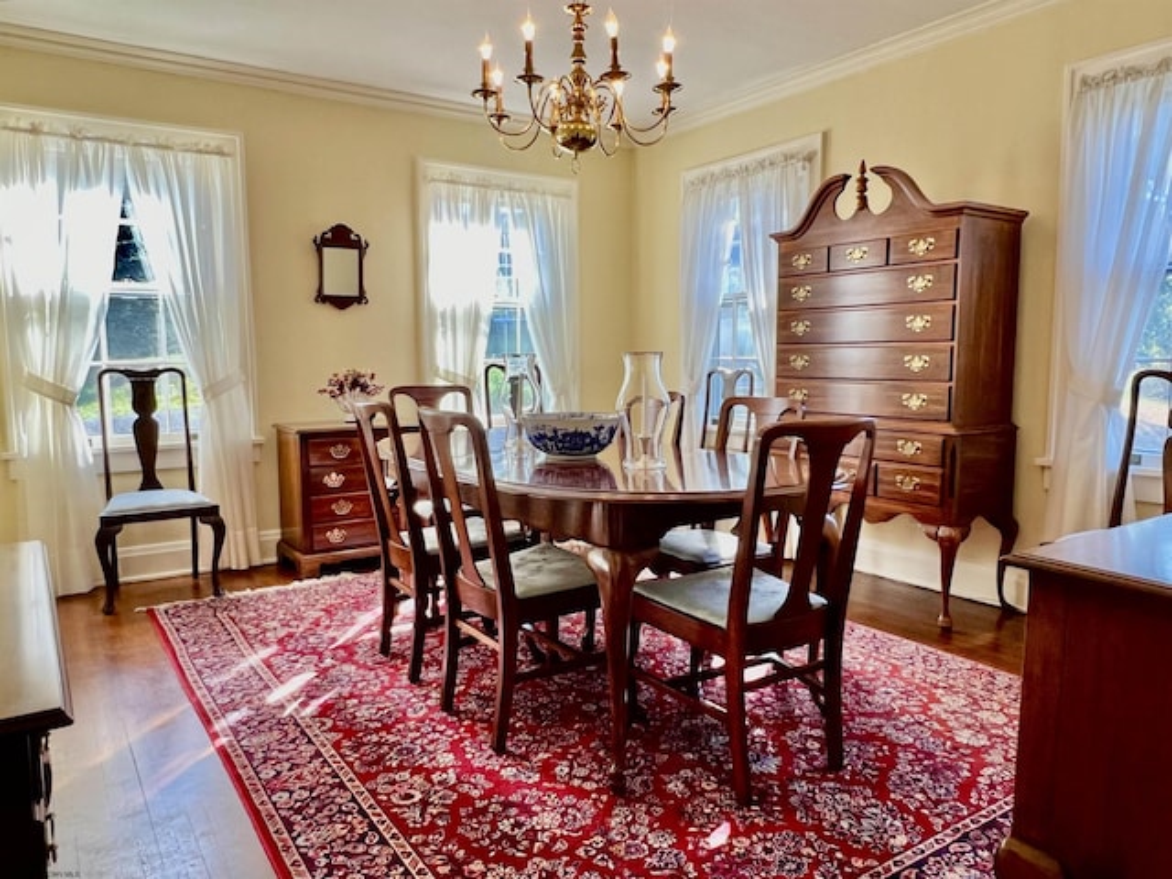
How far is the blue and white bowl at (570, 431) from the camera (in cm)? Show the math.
Edge pixels: (522, 430), (618, 430)
Physical size ≈ 31.8 cm
Size in the image = 618 - 522 = 96 px
Focal length ≈ 820 px
Depth = focal length × physical size / size in the image = 820 × 31.8 / 96 = 271.6 cm
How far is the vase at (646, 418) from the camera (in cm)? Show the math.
Edge pixels: (643, 351), (643, 470)
Physical size ≈ 38.3 cm
Size in the image = 470 - 351 = 119 px
Depth = focal length × physical size / size in the image = 820 × 38.3 / 119 = 263.9 cm
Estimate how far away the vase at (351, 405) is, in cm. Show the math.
Edge pixels: (342, 412), (374, 396)
Physical size ≈ 19.5 cm
Size in the image = √((374 - 342)² + (412 - 396)²) = 36 px
Depth = focal length × physical size / size in the image = 820 × 19.5 / 36 = 444.2 cm
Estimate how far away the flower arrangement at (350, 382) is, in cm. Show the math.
Edge pixels: (317, 390), (383, 386)
Physical size ≈ 35.2 cm
Size in the image = √((383 - 317)² + (390 - 386)²) = 66 px
Depth = focal length × physical size / size in the image = 820 × 35.2 / 66 = 437.3 cm
